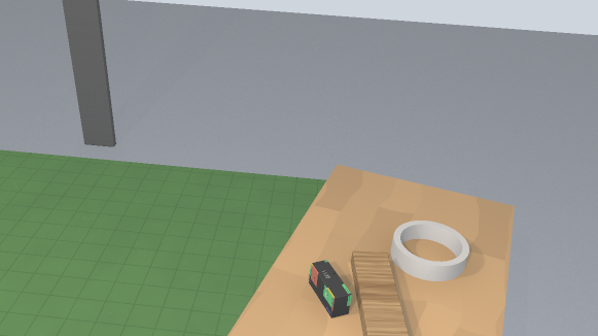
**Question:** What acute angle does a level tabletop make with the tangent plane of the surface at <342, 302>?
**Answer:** 89 degrees.

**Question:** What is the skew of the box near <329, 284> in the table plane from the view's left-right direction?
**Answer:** 67 degrees.

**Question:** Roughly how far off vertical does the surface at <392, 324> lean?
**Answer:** 90 degrees.

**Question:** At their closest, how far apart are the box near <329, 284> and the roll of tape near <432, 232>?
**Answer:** 3.8 inches.

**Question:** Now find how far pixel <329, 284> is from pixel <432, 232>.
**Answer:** 7.8 inches.

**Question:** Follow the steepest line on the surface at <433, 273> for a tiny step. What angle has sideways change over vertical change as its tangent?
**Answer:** 0 degrees.

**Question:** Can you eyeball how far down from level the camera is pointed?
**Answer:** 30 degrees.

